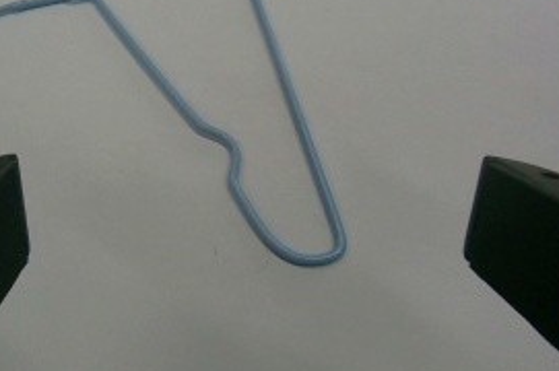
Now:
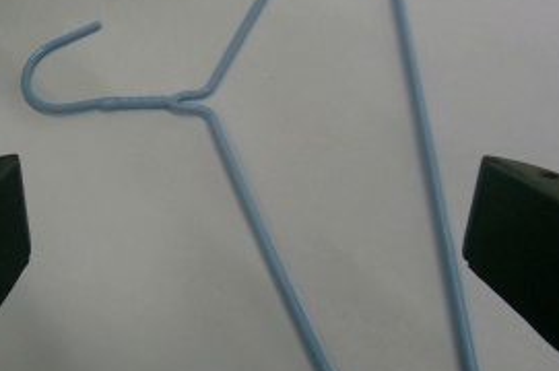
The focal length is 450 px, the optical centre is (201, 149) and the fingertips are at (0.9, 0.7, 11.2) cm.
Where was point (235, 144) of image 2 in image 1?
[119, 14]
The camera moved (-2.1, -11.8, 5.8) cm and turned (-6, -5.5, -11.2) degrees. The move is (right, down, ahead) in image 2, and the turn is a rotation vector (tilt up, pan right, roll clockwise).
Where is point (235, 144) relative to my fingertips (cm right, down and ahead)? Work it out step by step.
Match in image 1: (119, 14)
Lens distortion: small
Without the rotation = (119, 14) rotated by (6, 5.5, 11.2) degrees = (194, -47)
Parallax in y = -47 − 144 = -191 px
Pixels from centre = -47 − 149 = -196 px
Depth = (focal length × move down − pixels from centre × move ahead) / parallax = (450 × (-11.8) − (-196) × 5.8) / (-191) = (-5310 − (-1136.8)) / (-191) = -4173.2 / (-191) = 21.8 cm
Right of the camera = (x − centre x) × depth / focal length = (235 − 201) × 21.8 / 450 = 1.6 cm
Down from the camera = (y − centre y) × depth / focal length = (144 − 149) × 21.8 / 450 = -0.2 cm
Offset = (right, down, depth) − fingertips = (1.6, -0.2, 21.8) − (0.9, 0.7, 11.2) = (0.7, -0.9, 10.6) cm
Between the fingers? no
